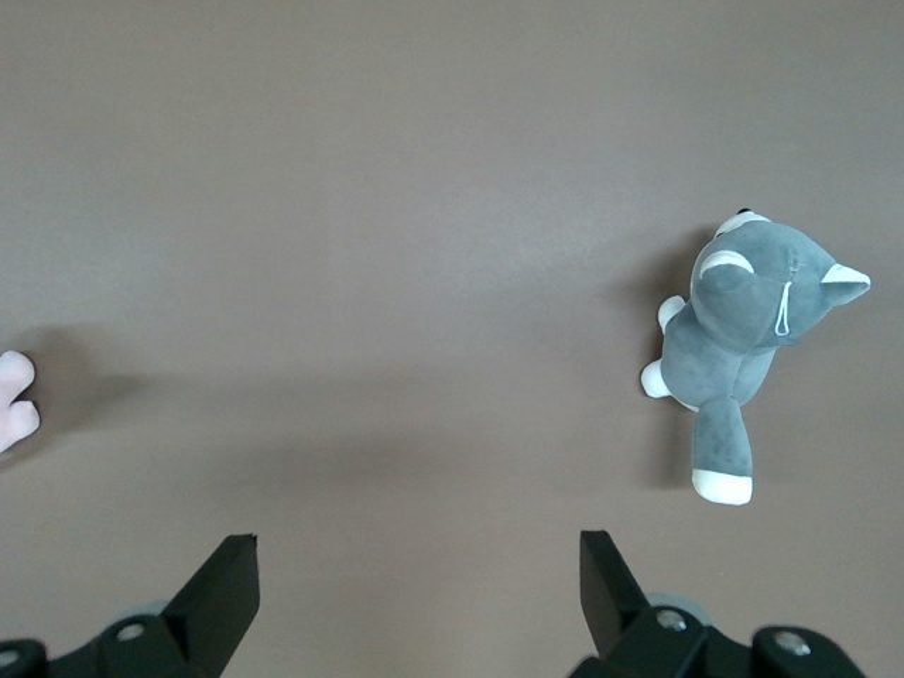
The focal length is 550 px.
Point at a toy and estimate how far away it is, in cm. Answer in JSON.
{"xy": [20, 420], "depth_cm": 57.9}
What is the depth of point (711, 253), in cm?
46.5
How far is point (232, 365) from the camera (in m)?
0.601
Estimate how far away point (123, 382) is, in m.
0.601
